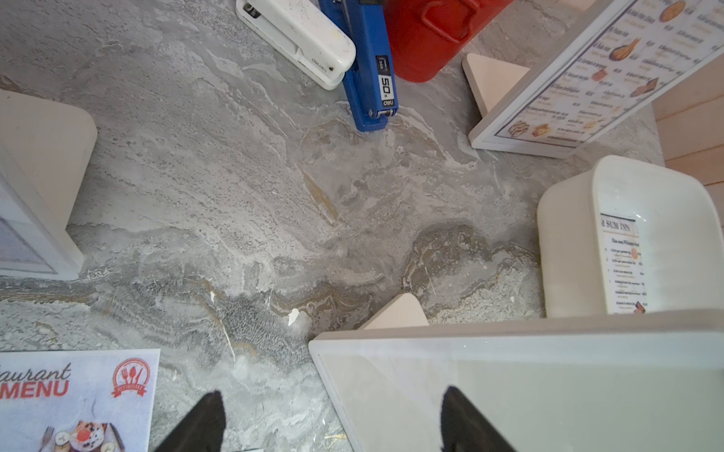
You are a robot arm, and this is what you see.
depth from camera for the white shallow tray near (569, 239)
Maybe 328 millimetres.

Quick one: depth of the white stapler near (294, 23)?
That's 238 millimetres.

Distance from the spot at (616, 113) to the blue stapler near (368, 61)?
About 274 millimetres, straight-line.

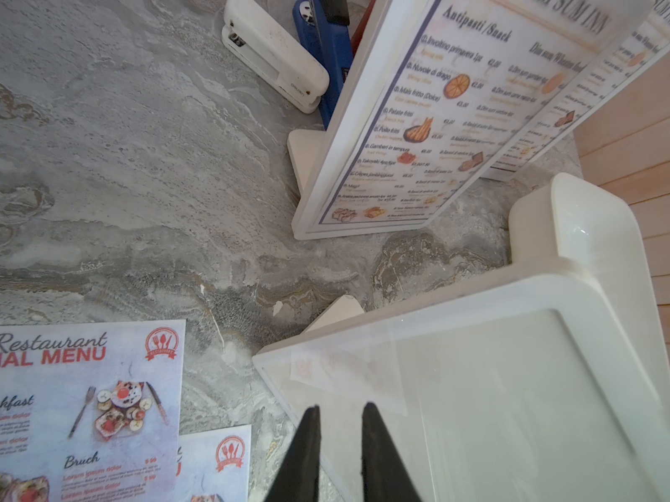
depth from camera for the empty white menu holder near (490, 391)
Maybe 99 millimetres.

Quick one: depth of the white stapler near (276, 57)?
That's 259 millimetres.

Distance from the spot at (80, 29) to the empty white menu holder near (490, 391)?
About 354 millimetres, straight-line.

